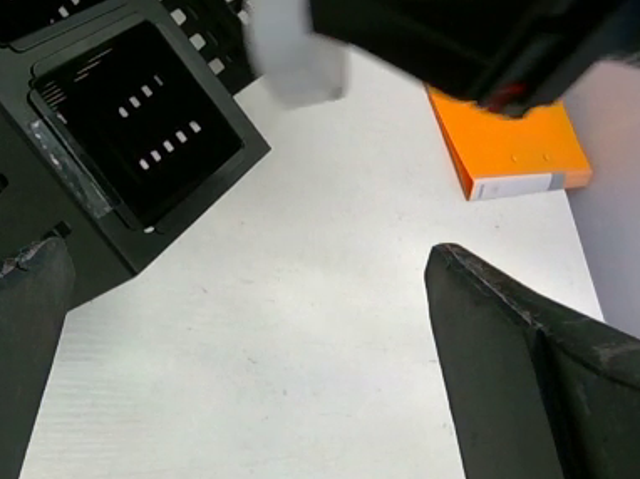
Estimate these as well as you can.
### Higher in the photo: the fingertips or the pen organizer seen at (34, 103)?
the pen organizer seen at (34, 103)

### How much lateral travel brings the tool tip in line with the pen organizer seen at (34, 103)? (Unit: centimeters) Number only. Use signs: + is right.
-8.7

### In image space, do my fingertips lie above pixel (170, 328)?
yes

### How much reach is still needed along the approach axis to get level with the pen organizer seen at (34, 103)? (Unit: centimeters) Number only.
10.3

